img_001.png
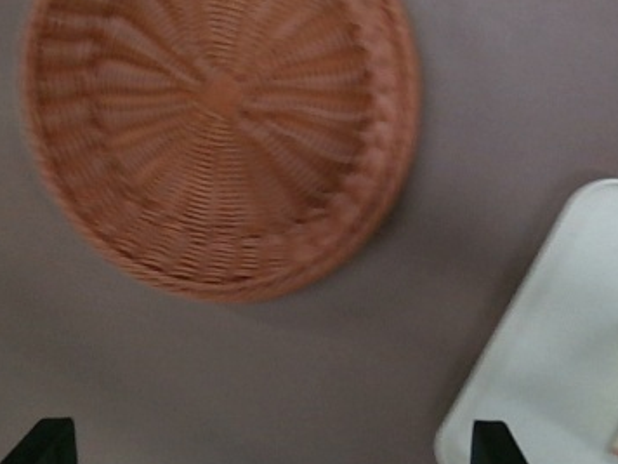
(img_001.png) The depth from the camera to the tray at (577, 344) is 49 cm.
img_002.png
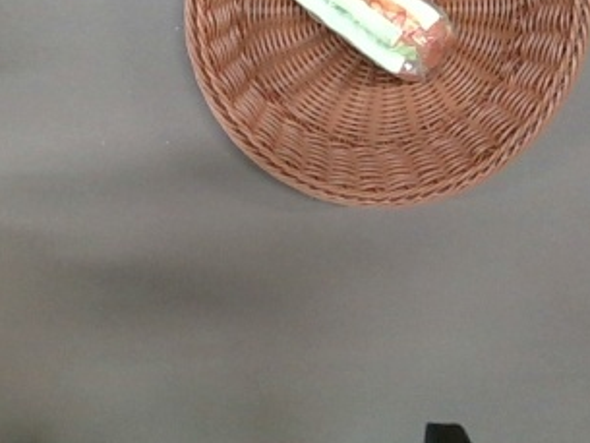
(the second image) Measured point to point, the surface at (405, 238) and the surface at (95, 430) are 34 cm apart.
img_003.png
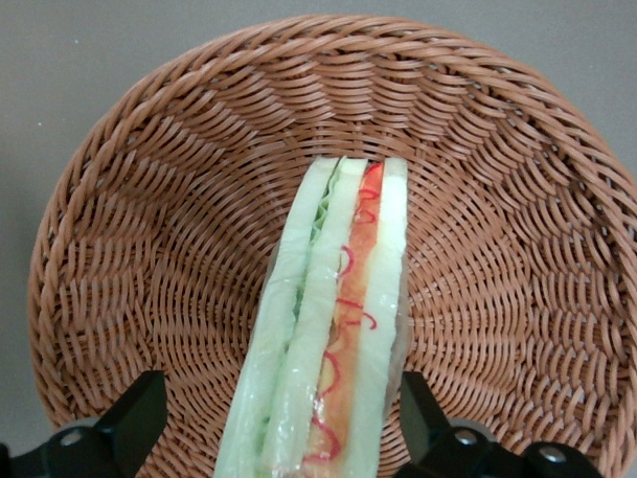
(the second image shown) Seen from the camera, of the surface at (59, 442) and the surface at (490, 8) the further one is the surface at (59, 442).
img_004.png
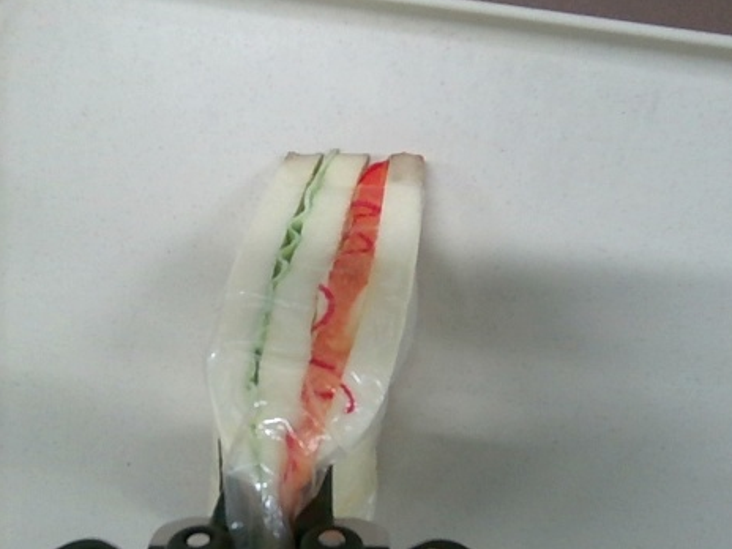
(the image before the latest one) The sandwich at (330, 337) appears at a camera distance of 14 cm.
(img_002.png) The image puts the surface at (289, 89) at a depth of 60 cm.
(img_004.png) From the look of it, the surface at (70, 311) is 22 cm from the camera.
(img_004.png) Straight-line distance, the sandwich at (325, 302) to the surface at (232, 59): 10 cm.
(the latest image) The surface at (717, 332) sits 21 cm from the camera.
